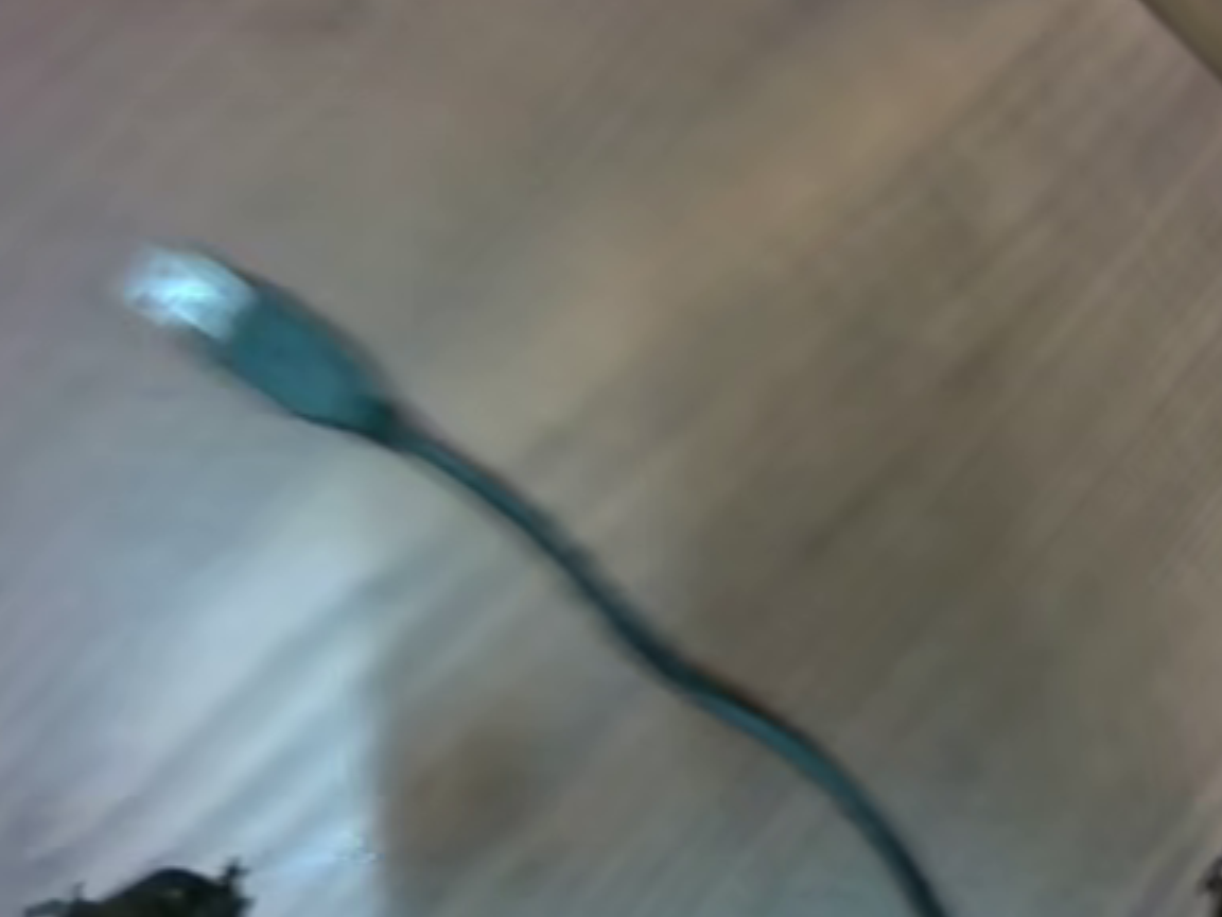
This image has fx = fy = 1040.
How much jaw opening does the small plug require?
0.7 in.
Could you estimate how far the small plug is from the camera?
7.1 in.
